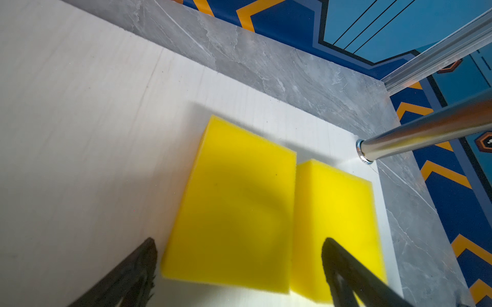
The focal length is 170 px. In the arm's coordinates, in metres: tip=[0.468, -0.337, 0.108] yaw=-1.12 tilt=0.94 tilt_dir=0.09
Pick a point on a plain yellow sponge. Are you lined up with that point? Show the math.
Plain yellow sponge: at (234, 207)
Where the gripper would land if it went straight down: (238, 249)
Error right in the picture ≈ -0.003 m
Error up in the picture ≈ 0.021 m
Picture right, in the arm's axes = (cos(yaw), sin(yaw)) = (cos(-1.12), sin(-1.12)) = (0.436, -0.900)
Picture up, in the arm's axes = (-sin(yaw), cos(yaw)) = (0.900, 0.436)
Move = error right × picture right + error up × picture up = -0.003 × (0.436, -0.900) + 0.021 × (0.900, 0.436) = (0.018, 0.012) m
New position = tip + move = (0.468, -0.337) + (0.018, 0.012) = (0.486, -0.325) m
Distance to move = √(0.018² + 0.012²) = 0.022 m
Lined up (within 0.02 m)? 0.022 ≥ 0.02, so no
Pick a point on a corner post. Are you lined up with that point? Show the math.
Corner post: at (426, 130)
Where the gripper would land if it went straight down: (238, 249)
Error right in the picture ≈ 0.177 m
Error up in the picture ≈ 0.089 m
Picture right, in the arm's axes = (cos(yaw), sin(yaw)) = (cos(-1.12), sin(-1.12)) = (0.436, -0.900)
Picture up, in the arm's axes = (-sin(yaw), cos(yaw)) = (0.900, 0.436)
Move = error right × picture right + error up × picture up = 0.177 × (0.436, -0.900) + 0.089 × (0.900, 0.436) = (0.157, -0.120) m
New position = tip + move = (0.468, -0.337) + (0.157, -0.120) = (0.625, -0.457) m
Distance to move = √(0.157² + (-0.120)²) = 0.198 m
Lined up (within 0.02 m)? 0.198 ≥ 0.02, so no
